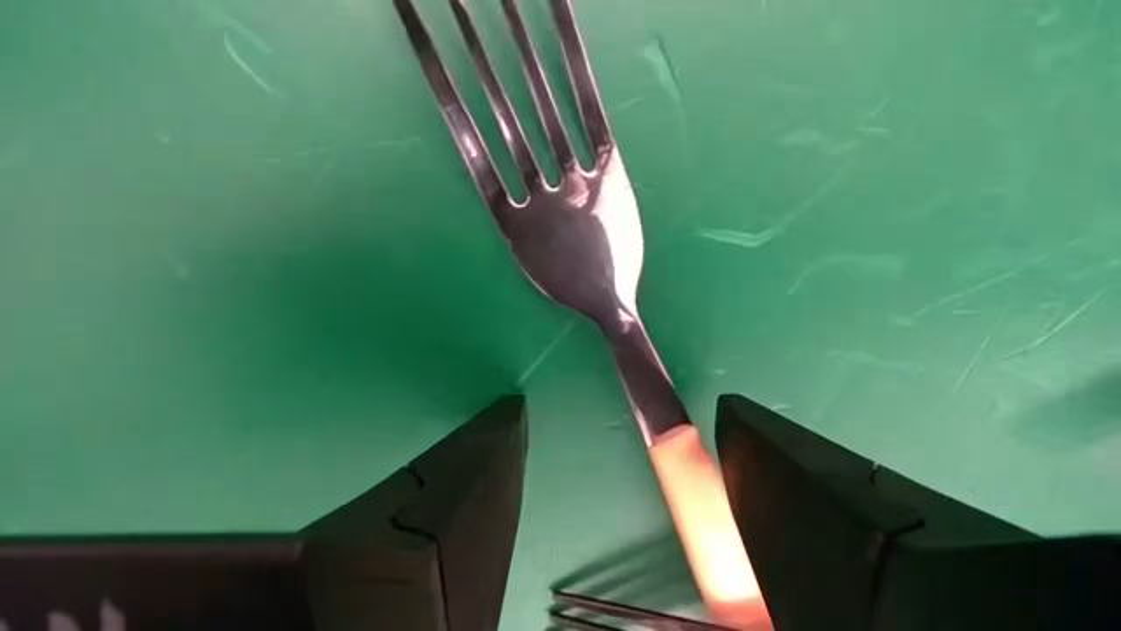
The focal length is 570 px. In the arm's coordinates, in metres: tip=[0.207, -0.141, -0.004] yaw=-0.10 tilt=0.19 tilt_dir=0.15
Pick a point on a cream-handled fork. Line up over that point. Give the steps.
Cream-handled fork: at (603, 263)
Going straight down, the gripper lands at: (612, 409)
Offset right in the image ≈ -0.003 m
Offset up in the image ≈ 0.030 m
Image right, in the arm's axes = (cos(yaw), sin(yaw)) = (cos(-0.10), sin(-0.10)) = (0.995, -0.100)
Image up, in the arm's axes = (-sin(yaw), cos(yaw)) = (0.100, 0.995)
Move = offset right × image right + offset up × image up = -0.003 × (0.995, -0.100) + 0.030 × (0.100, 0.995) = (0.000, 0.030) m
Goal = tip + move = (0.207, -0.141) + (0.000, 0.030) = (0.207, -0.111) m
Distance to move = √(0.000² + 0.030²) = 0.030 m
Lined up already (within 0.02 m)? 0.030 ≥ 0.02, so no
